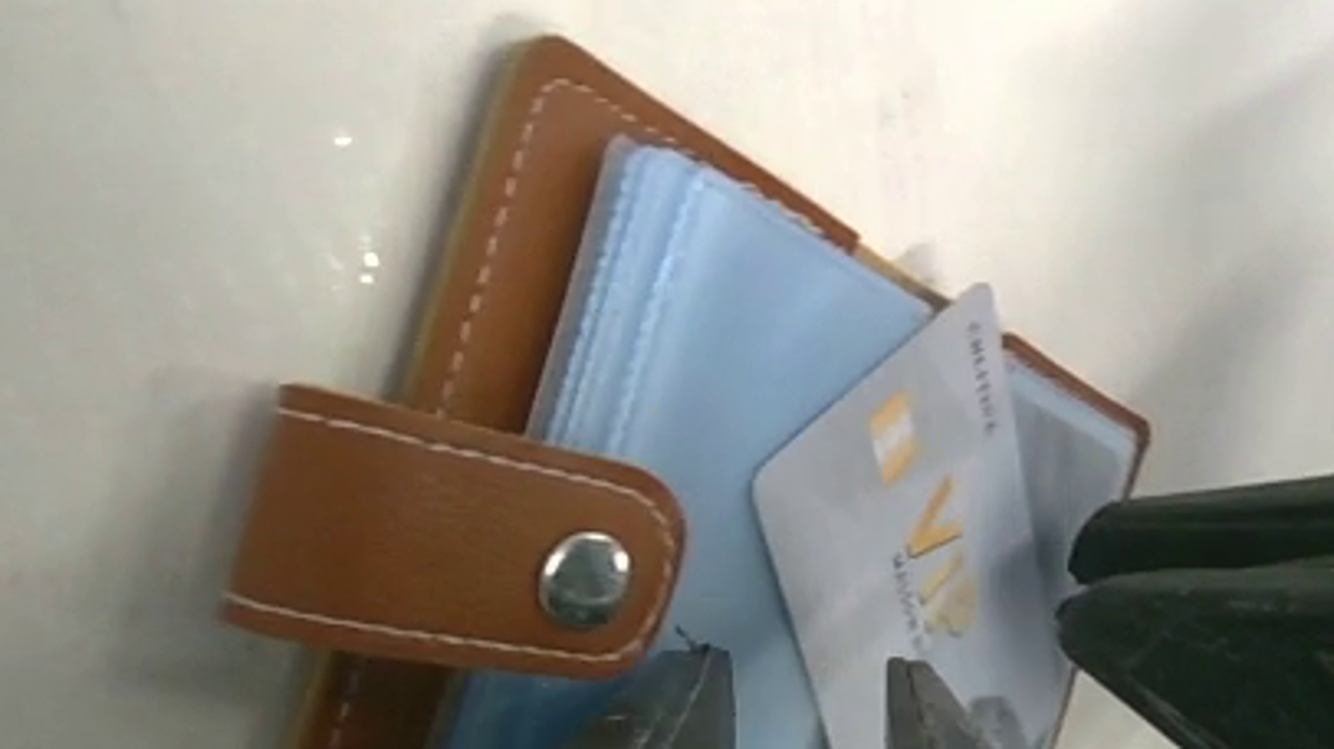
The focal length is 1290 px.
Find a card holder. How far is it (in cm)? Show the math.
Pixel: (405, 520)
Edge pixels: (296, 388), (646, 654)
Size in pixels = √((646 - 296)² + (654 - 388)²) = 440 px
True size ≈ 4.0 cm
Depth = focal length · true size / size in pixels = 1290 · 4.0 / 440 = 11.7 cm
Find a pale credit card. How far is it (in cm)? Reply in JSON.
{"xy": [892, 510], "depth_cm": 17.6}
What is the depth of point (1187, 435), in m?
0.276
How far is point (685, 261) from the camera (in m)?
0.136
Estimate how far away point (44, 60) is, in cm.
9.6
